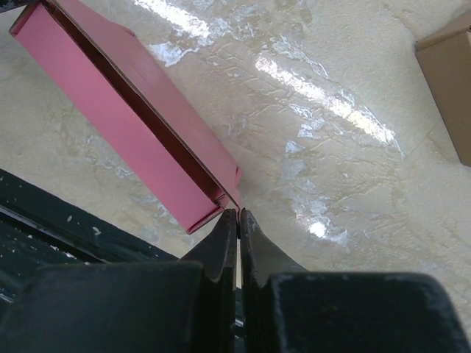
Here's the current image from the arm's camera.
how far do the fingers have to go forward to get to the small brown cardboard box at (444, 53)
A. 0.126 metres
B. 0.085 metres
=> B
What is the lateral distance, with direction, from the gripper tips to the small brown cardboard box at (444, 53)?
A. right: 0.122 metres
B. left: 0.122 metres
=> A
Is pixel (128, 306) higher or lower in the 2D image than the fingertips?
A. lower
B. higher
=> A
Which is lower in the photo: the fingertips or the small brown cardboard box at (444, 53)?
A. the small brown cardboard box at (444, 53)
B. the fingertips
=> B
